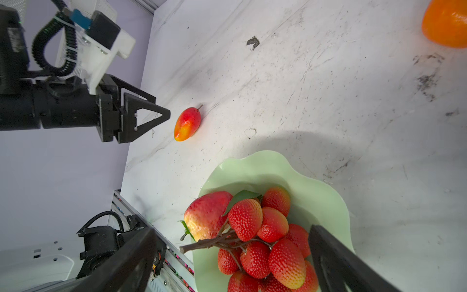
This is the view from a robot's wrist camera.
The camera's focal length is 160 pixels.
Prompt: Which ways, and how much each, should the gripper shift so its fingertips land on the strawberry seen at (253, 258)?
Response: Right 1.1 inches / down 4.3 inches / forward 2.0 inches.

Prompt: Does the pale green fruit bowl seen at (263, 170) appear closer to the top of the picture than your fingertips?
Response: Yes.

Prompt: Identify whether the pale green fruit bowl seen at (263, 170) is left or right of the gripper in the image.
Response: Right.

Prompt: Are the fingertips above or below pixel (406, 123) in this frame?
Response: Below.

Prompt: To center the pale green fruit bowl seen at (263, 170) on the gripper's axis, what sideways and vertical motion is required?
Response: Right 1.9 inches / down 1.9 inches.

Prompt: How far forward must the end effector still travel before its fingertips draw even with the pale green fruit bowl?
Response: 4.8 inches.

